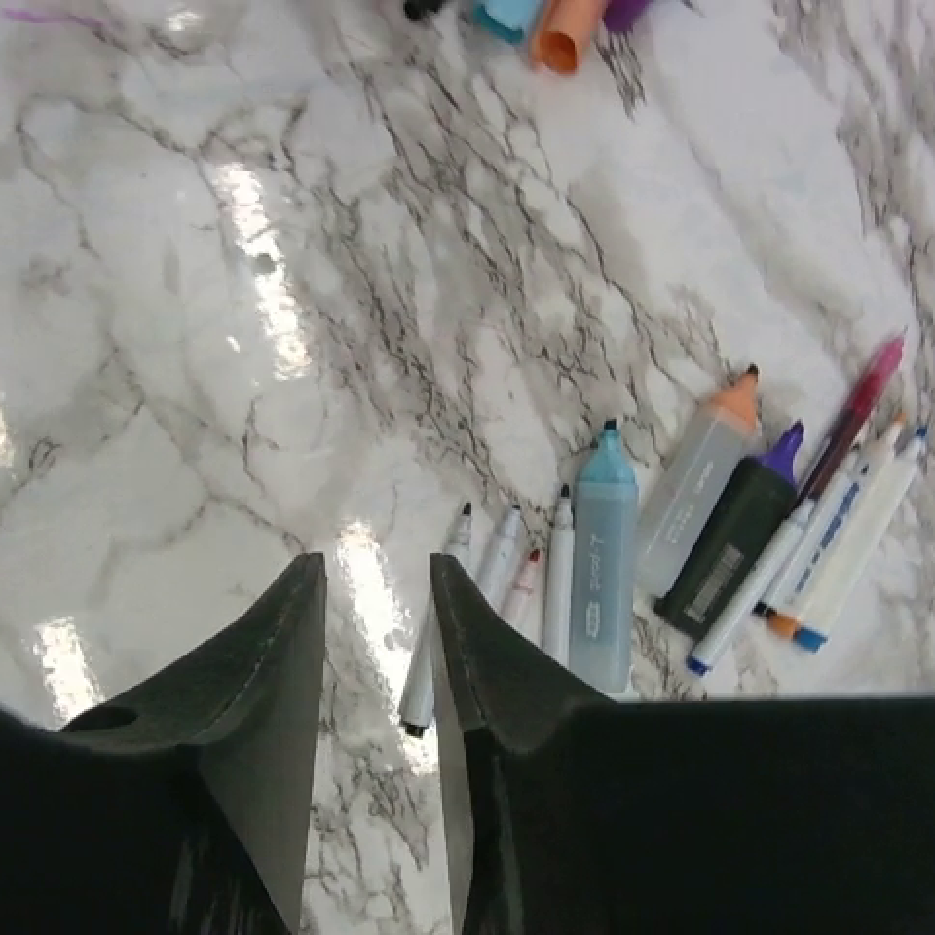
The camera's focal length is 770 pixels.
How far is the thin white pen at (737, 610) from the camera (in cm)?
30.9
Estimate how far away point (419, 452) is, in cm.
28.9
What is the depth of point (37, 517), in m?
0.26
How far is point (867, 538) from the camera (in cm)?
31.9
